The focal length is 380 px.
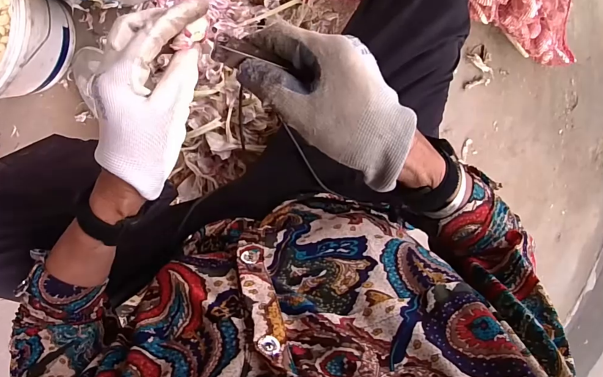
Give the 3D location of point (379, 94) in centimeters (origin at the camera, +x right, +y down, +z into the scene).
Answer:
(5.7, -6.3, 25.6)

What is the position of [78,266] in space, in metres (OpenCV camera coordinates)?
(-0.189, 0.077, 0.286)

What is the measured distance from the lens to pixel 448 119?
0.79 metres

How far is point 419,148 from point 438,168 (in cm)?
2.5

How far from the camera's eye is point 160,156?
25.5 cm

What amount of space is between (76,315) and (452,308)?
0.33m

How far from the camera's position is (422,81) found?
490mm

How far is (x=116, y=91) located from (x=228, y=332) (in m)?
0.18

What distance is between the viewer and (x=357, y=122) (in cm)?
24.8

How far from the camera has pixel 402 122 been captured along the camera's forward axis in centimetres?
25.8

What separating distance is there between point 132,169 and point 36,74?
18.41 inches

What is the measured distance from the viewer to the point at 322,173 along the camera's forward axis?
0.47 metres

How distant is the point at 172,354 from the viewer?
0.812 feet

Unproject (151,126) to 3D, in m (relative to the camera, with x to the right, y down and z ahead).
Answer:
(-0.103, -0.043, 0.243)

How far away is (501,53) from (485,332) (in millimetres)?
782

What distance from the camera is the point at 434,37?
1.594 ft

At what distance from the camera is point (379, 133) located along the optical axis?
0.25 metres
